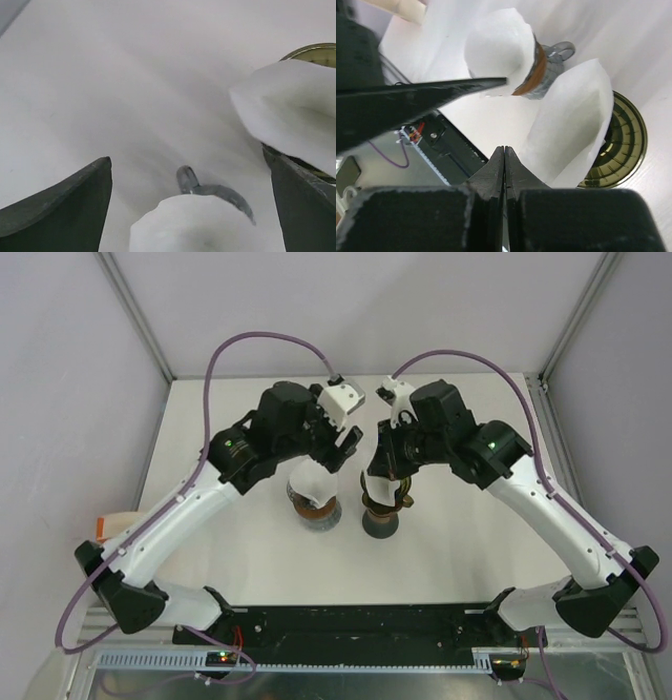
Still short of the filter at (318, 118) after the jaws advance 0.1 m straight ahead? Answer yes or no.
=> no
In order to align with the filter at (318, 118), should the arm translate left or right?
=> right
